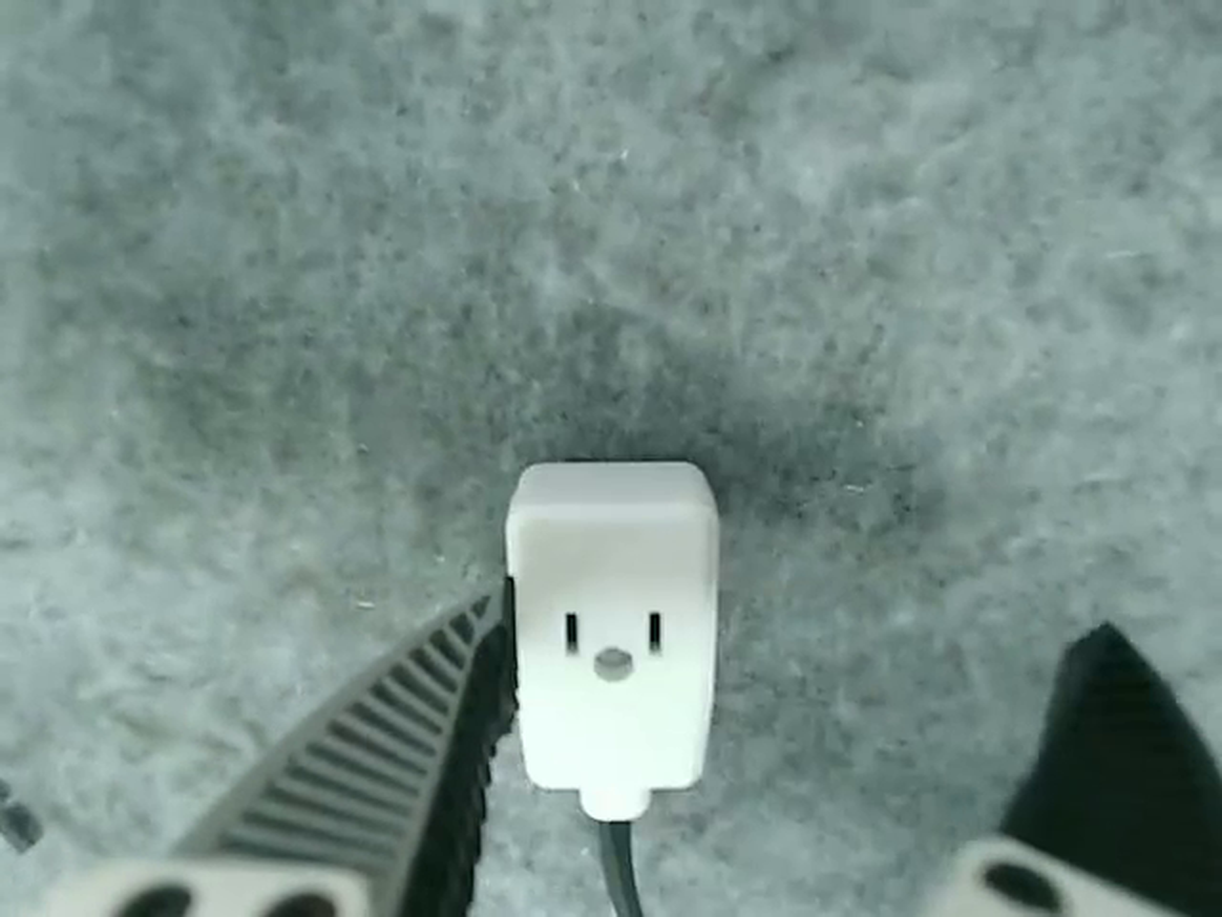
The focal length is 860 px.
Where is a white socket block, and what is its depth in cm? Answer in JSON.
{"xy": [608, 539], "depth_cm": 11.8}
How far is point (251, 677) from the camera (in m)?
0.158
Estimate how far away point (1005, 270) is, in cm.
12.2
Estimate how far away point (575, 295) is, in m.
0.126
